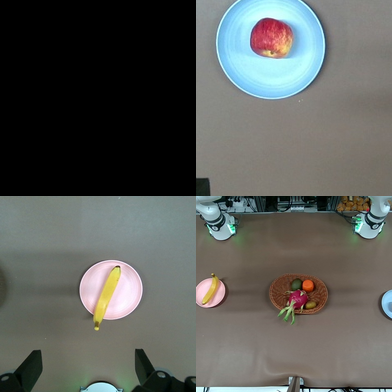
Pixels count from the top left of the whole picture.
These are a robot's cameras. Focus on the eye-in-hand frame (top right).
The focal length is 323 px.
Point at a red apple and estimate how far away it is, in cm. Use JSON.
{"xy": [272, 37], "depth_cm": 52.6}
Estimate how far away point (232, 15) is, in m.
0.585
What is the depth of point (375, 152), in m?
0.651
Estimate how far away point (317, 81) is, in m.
0.623
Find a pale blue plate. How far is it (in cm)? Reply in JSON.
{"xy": [257, 79], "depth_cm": 61.1}
